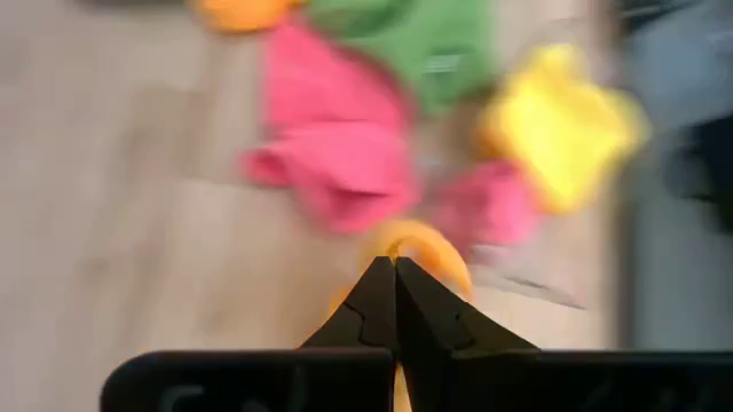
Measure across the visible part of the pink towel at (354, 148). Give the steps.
Physical size ≈ 16.0 cm
Edge pixels: (264, 93), (415, 185)
Size in pixels = √((415 − 264)² + (185 − 93)²) = 177 px
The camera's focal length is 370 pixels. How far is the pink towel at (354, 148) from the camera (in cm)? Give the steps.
Depth = focal length × physical size / size in pixels = 370 × 16.0 / 177 = 33.4 cm
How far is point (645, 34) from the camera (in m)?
0.55
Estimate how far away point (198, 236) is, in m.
0.31
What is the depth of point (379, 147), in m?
0.34
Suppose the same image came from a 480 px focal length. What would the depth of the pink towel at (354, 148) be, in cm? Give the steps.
Depth = focal length × physical size / size in pixels = 480 × 16.0 / 177 = 43.4 cm
